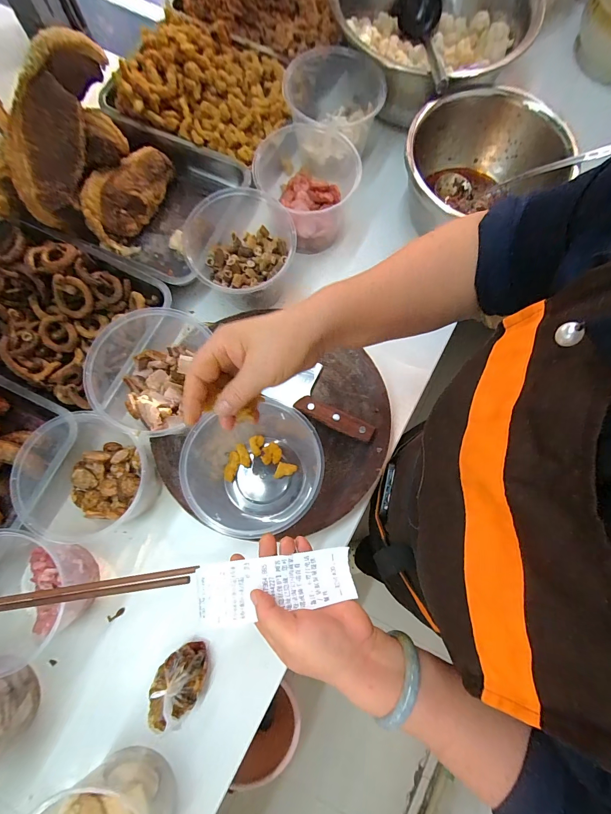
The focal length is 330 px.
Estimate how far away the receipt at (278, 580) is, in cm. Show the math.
Opposite edges: (197, 599), (351, 574)
Physical size ≈ 15.0 cm
Apparent size = √((351 − 197)² + (599 − 574)²) = 156 px
Distance from the camera = focal length × physical size / apparent size = 330 × 15.0 / 156 = 31.7 cm
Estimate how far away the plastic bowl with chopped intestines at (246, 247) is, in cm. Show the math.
Opposite edges: (182, 240), (296, 240)
Physical size ≈ 17.9 cm
Apparent size = 296 − 182 = 114 px
Distance from the camera = focal length × physical size / apparent size = 330 × 17.9 / 114 = 51.8 cm
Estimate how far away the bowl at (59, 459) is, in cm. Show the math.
Opposite edges: (10, 481), (161, 482)
Physical size ≈ 21.8 cm
Apparent size = √((161 − 10)² + (482 − 481)²) = 151 px
Distance from the camera = focal length × physical size / apparent size = 330 × 21.8 / 151 = 47.6 cm
